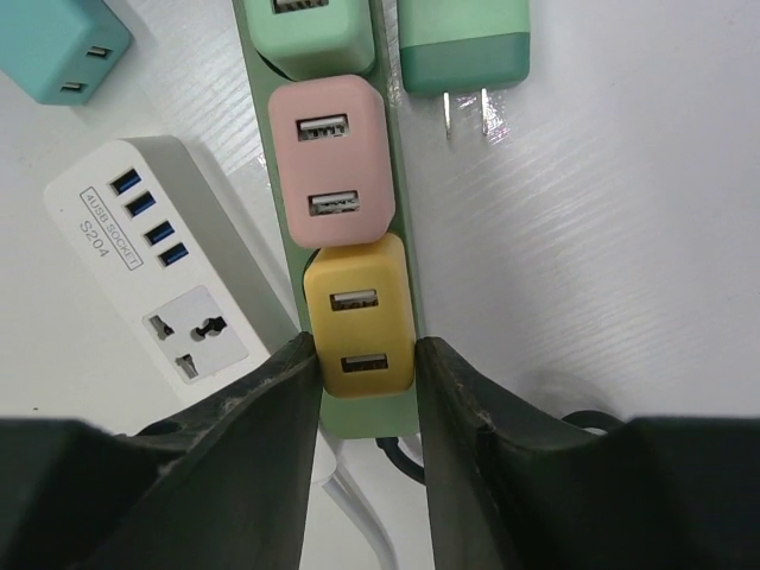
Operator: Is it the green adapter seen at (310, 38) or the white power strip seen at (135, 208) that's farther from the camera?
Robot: white power strip
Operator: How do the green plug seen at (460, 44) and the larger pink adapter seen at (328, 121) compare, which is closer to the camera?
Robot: larger pink adapter
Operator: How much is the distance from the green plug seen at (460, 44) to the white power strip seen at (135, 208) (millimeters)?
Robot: 130
